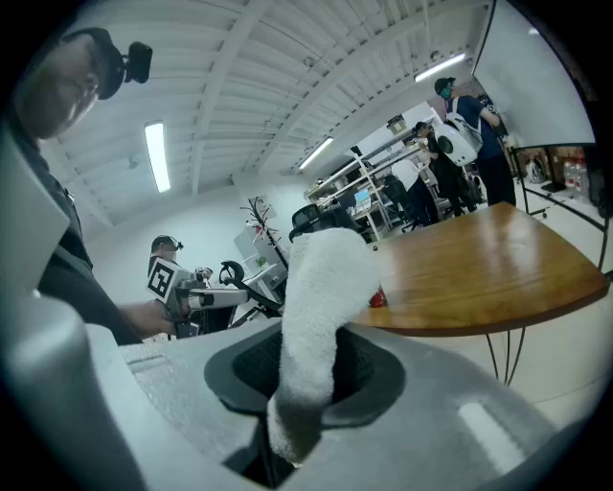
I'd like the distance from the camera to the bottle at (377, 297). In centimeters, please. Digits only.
34.4
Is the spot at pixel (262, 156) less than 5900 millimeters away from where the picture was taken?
Yep.
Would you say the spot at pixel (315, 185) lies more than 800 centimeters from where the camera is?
Nope.
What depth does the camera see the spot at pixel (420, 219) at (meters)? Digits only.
2.046
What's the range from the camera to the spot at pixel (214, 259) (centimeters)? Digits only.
235.6
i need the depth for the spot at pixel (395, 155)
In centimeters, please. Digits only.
279.5
